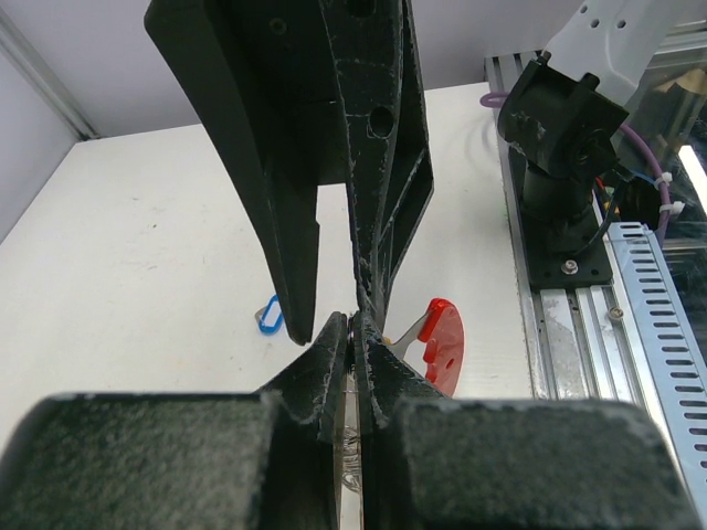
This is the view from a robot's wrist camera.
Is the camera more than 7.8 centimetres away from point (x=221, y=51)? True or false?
True
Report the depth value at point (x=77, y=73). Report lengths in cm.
71.6 centimetres
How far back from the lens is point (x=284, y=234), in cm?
15.7 centimetres
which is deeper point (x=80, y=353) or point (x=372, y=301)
Point (x=80, y=353)
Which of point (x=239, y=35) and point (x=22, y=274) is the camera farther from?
Point (x=22, y=274)
